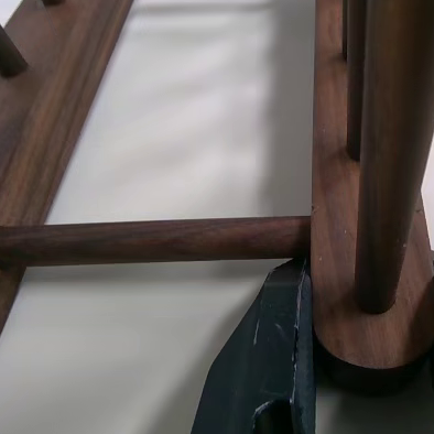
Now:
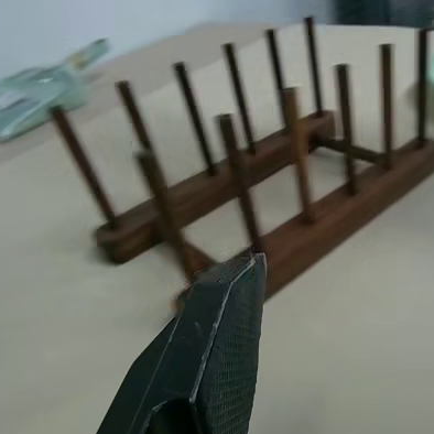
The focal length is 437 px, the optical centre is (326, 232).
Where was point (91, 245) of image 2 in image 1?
out of view
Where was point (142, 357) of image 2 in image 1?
on the gripper
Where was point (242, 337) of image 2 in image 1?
on the gripper
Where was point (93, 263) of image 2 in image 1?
out of view
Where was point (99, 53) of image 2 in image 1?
out of view
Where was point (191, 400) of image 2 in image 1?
on the gripper
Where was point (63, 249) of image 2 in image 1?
out of view
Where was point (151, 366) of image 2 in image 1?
on the gripper
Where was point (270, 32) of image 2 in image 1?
out of view
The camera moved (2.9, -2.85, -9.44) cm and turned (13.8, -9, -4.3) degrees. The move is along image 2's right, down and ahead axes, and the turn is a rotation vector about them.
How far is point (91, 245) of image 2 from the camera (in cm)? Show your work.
Same point in image 1: out of view, so can't triangulate
Depth by eye ≈ 28.3 cm
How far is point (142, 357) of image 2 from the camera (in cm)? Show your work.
Same point in image 1: it moves with the camera, so can't triangulate
Depth by eye ≈ 6.7 cm
